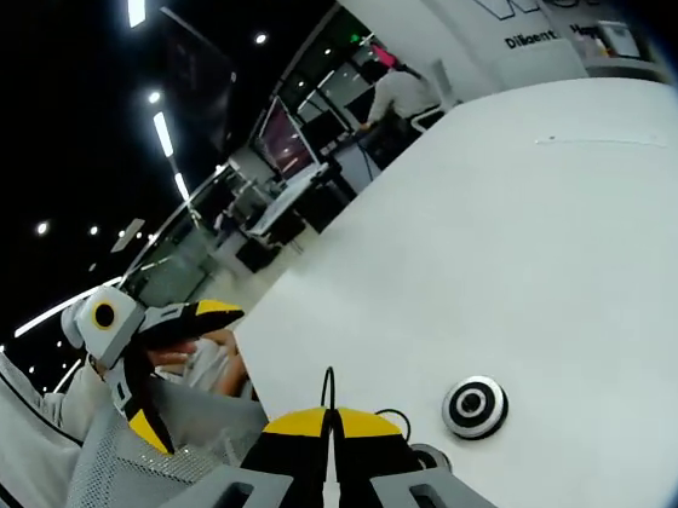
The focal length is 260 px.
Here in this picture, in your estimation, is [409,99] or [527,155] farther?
[409,99]

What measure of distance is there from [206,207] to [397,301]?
3323mm

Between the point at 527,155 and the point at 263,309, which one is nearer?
the point at 527,155

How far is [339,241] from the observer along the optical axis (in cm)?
51.2

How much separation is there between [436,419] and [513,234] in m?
0.201

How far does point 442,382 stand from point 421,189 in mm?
372

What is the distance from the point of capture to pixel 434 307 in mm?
232

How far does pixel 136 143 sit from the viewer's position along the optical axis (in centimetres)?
226.3

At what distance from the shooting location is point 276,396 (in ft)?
0.884

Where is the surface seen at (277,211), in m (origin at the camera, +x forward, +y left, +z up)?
(0.675, 0.164, 0.118)

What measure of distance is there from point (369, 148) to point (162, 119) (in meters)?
2.142

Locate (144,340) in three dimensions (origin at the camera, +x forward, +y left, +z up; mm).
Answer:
(194, 198, -82)

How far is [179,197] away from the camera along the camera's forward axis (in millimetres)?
4408

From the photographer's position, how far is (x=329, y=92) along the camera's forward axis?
3.604m

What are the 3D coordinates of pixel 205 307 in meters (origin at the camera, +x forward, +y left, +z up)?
(0.209, 0.123, -0.047)

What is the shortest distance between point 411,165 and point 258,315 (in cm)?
50.6

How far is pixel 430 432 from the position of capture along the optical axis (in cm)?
13.9

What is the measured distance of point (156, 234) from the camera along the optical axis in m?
4.108

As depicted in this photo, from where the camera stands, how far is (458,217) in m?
0.317

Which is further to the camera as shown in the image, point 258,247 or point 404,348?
point 258,247

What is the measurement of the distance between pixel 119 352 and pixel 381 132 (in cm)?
212.9

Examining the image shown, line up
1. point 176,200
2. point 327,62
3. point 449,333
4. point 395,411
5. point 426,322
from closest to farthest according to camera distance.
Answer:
point 395,411
point 449,333
point 426,322
point 327,62
point 176,200

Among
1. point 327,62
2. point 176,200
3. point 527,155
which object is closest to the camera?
point 527,155
